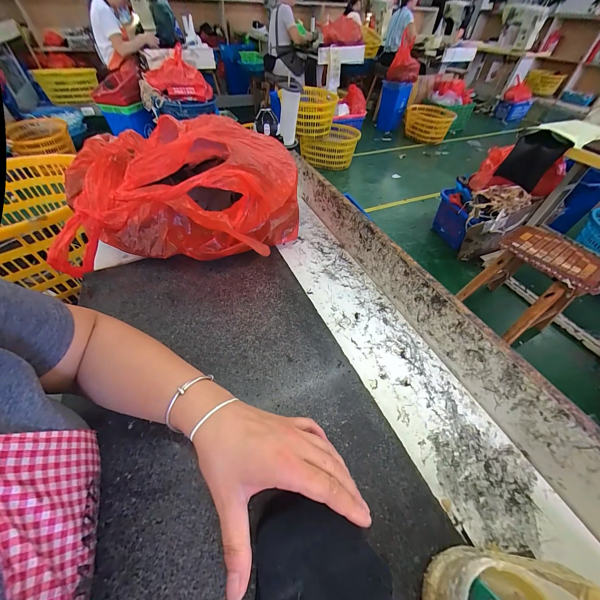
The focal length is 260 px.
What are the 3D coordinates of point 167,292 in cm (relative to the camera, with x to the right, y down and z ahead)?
(-24.6, -1.4, 47.9)

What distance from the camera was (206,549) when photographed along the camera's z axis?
261 millimetres

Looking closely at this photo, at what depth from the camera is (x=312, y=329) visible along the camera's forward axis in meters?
0.43

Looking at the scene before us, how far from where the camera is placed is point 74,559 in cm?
18.8

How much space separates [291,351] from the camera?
16.09 inches

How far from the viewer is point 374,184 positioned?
241.2cm

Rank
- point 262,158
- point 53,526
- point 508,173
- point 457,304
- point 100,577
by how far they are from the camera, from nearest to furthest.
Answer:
point 53,526, point 100,577, point 457,304, point 262,158, point 508,173

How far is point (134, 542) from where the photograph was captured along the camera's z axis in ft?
0.86

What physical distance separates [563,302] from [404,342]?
47.13 inches

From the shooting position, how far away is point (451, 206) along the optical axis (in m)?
1.62

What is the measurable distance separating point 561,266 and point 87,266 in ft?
4.93

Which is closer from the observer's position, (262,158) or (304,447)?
(304,447)

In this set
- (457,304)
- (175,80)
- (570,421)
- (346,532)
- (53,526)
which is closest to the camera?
(53,526)

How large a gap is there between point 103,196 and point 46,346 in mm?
356

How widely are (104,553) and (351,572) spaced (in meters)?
0.24

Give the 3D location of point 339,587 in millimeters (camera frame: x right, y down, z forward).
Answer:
(30, 219, 197)

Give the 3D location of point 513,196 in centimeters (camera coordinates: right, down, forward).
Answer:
(113.4, -54.9, 137.6)

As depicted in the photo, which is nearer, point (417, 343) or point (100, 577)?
point (100, 577)

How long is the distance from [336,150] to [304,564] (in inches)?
104.41

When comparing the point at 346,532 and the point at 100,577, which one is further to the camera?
the point at 100,577

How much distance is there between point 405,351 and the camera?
0.44 m

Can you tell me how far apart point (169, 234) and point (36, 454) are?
38.6 cm

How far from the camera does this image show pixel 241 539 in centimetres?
19.9
